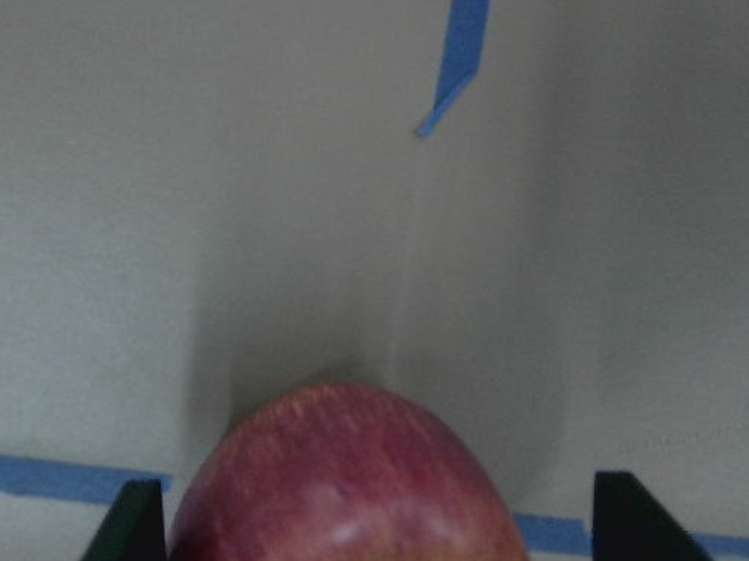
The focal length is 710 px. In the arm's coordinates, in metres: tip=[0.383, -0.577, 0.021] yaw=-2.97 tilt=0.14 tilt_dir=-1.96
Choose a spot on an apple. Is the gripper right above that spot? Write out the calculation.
Apple: pixel (340, 495)
Where the gripper would land: (373, 490)
Offset right in the image ≈ -0.010 m
Offset up in the image ≈ 0.009 m
Image right, in the arm's axes = (cos(yaw), sin(yaw)) = (cos(-2.97), sin(-2.97)) = (-0.985, -0.171)
Image up, in the arm's axes = (-sin(yaw), cos(yaw)) = (0.171, -0.985)
Move = offset right × image right + offset up × image up = -0.010 × (-0.985, -0.171) + 0.009 × (0.171, -0.985) = (0.011, -0.007) m
Goal = tip + move = (0.383, -0.577) + (0.011, -0.007) = (0.394, -0.584) m
Length of the move = √(0.011² + (-0.007)²) = 0.013 m
Lined up (within 0.02 m)? 0.013 < 0.02, so yes
